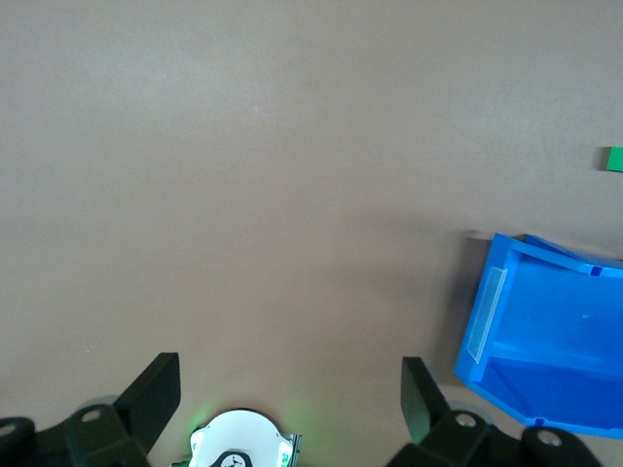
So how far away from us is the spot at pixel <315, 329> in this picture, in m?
Approximately 0.645m.
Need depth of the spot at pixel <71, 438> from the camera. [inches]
Approximately 3.8in.
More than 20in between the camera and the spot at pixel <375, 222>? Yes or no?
Yes.
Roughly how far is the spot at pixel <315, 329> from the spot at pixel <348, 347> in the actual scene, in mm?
Approximately 65mm.
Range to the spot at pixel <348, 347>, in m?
Approximately 0.651m.
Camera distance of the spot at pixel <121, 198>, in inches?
Approximately 23.6in.
